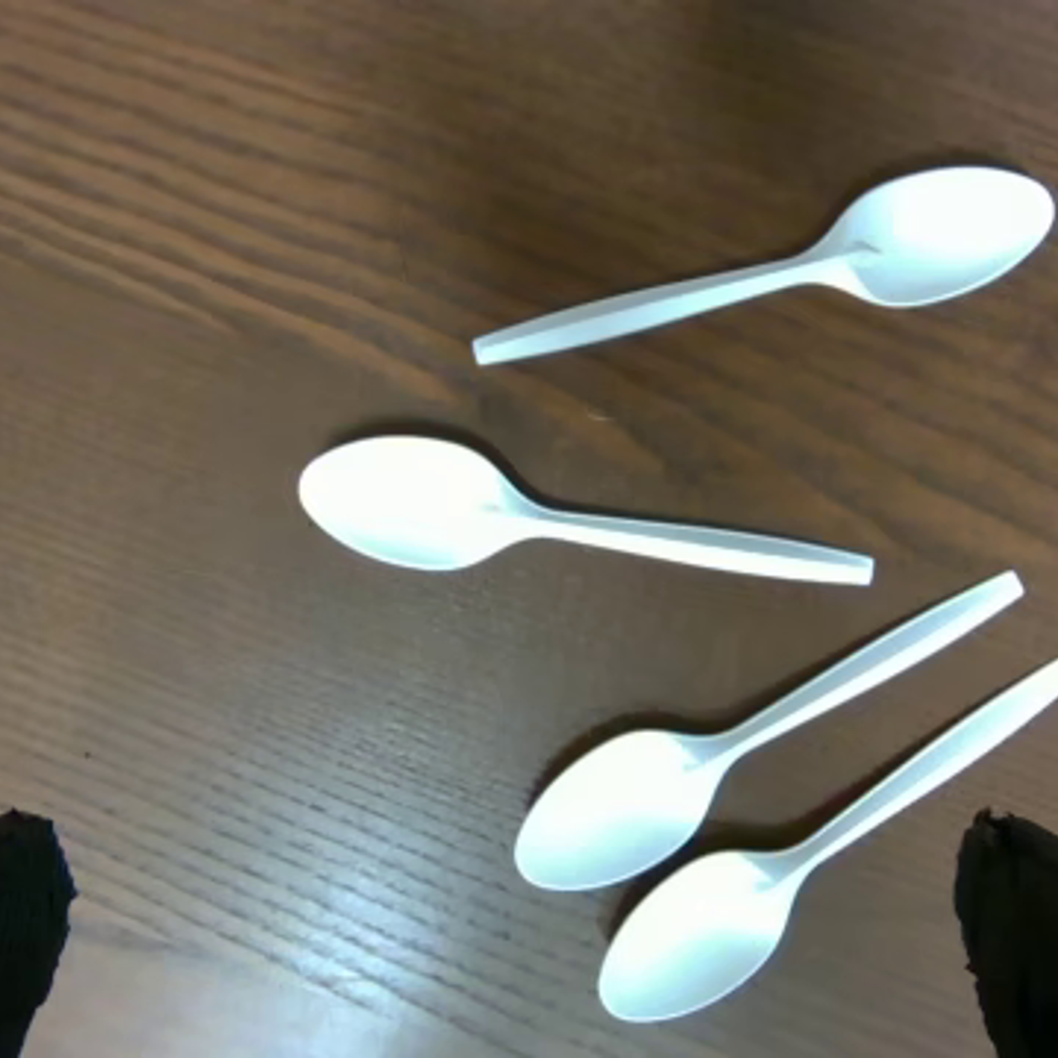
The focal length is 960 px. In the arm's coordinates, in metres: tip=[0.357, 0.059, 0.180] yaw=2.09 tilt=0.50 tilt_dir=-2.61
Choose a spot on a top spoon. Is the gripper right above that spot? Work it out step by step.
Top spoon: pixel (844, 263)
Where the gripper would land: (501, 668)
Gap right in the image ~ 0.100 m
Gap up in the image ~ 0.121 m
Image right, in the arm's axes = (cos(yaw), sin(yaw)) = (cos(2.09), sin(2.09)) = (-0.496, 0.868)
Image up, in the arm's axes = (-sin(yaw), cos(yaw)) = (-0.868, -0.496)
Move = gap right * image right + gap up * image up = 0.100 * (-0.496, 0.868) + 0.121 * (-0.868, -0.496) = (-0.155, 0.027) m
New position = tip + move = (0.357, 0.059) + (-0.155, 0.027) = (0.202, 0.086) m
Length of the move = sqrt((-0.155)**2 + 0.027**2) = 0.157 m
Lined up (within 0.02 m)? 0.157 >= 0.02, so no
